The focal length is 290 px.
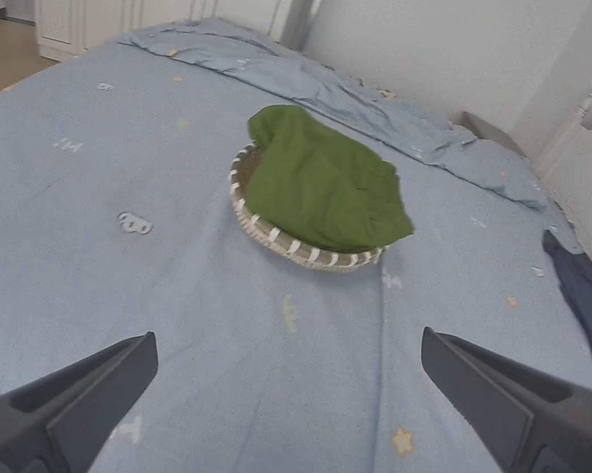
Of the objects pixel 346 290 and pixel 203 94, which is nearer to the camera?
pixel 346 290

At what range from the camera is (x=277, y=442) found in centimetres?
27.9

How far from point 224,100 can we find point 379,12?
1326 mm

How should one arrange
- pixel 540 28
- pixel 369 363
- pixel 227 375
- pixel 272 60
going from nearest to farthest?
1. pixel 227 375
2. pixel 369 363
3. pixel 272 60
4. pixel 540 28

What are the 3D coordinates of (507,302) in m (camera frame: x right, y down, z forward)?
(0.454, 0.154, 0.551)

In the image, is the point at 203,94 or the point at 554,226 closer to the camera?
the point at 203,94

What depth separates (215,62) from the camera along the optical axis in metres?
0.77

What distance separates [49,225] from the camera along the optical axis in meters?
0.33

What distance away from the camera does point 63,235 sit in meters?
0.33

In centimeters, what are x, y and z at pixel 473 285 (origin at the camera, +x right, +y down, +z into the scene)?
(35.8, 10.9, 54.5)

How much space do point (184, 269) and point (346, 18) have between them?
1.73 m

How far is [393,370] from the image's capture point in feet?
1.24

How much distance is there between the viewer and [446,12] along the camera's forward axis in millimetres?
1269

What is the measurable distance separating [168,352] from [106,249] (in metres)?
0.16

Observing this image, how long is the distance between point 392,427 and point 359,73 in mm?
1839

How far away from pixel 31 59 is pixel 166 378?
7.339 feet

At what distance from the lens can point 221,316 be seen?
349 mm

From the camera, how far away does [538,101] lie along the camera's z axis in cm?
142.4

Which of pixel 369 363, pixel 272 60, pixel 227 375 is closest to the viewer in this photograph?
pixel 227 375

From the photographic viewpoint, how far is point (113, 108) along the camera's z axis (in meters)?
0.53

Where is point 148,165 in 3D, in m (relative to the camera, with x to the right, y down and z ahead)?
(-0.256, -0.118, 0.459)

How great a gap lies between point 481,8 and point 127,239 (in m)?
2.03

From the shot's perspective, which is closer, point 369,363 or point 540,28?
point 369,363
